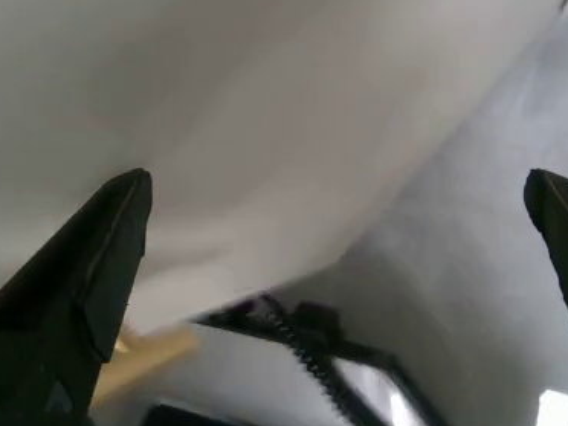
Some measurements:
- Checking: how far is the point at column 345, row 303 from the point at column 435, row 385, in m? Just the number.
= 0.160
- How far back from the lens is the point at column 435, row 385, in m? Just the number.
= 0.666
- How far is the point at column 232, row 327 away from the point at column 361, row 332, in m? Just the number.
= 0.250
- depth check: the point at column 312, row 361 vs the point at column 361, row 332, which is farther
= point at column 361, row 332
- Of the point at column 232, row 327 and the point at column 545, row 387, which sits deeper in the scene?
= point at column 545, row 387
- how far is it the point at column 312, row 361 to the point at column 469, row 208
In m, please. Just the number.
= 0.324
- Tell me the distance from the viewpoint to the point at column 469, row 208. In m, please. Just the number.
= 0.658
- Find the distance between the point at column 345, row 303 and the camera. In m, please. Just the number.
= 0.707
